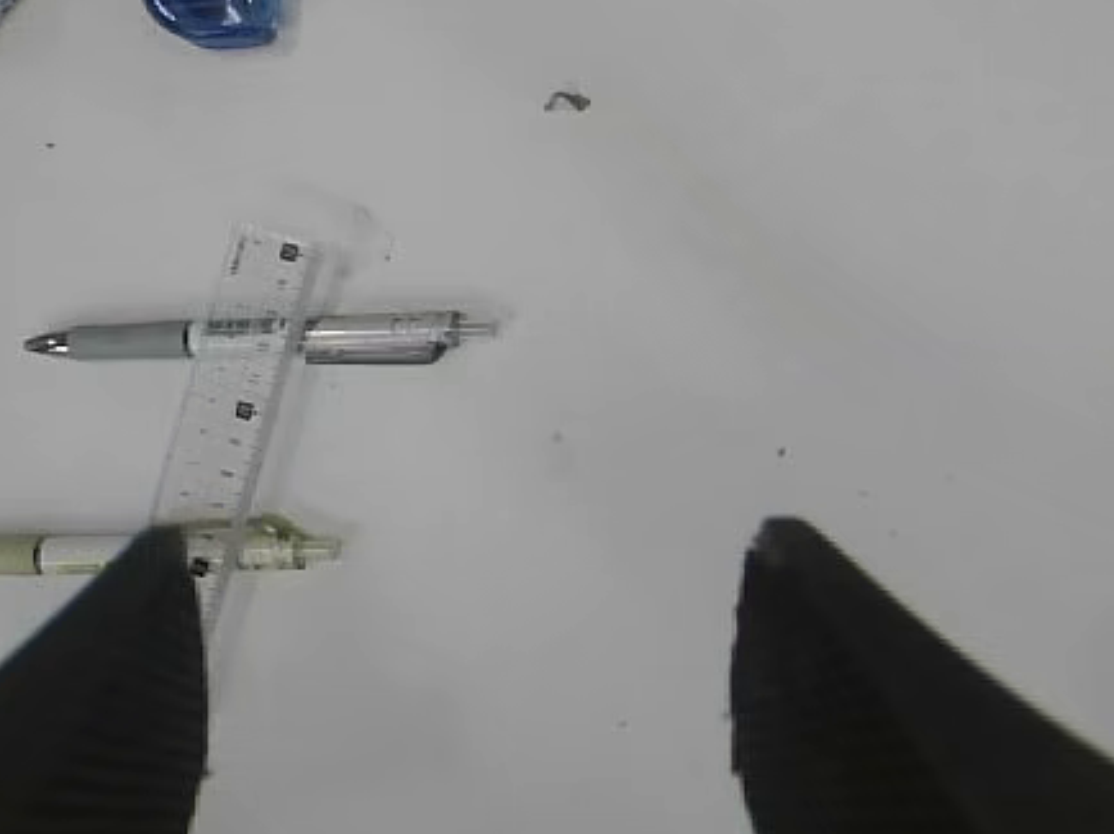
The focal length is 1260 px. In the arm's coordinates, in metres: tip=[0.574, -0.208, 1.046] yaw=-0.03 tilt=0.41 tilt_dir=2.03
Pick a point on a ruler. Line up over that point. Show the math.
Ruler: at (265, 286)
Spot straight below the gripper: (617, 322)
Gap right in the image ≈ -0.106 m
Gap up in the image ≈ 0.011 m
Image right, in the arm's axes = (cos(yaw), sin(yaw)) = (cos(-0.03), sin(-0.03)) = (1.000, -0.030)
Image up, in the arm's axes = (-sin(yaw), cos(yaw)) = (0.030, 1.000)
Move = gap right × image right + gap up × image up = -0.106 × (1.000, -0.030) + 0.011 × (0.030, 1.000) = (-0.106, 0.014) m
New position = tip + move = (0.574, -0.208) + (-0.106, 0.014) = (0.468, -0.194) m
Length of the move = √((-0.106)² + 0.014²) = 0.107 m
Lined up before moving (within 0.02 m)? 0.107 ≥ 0.02, so no
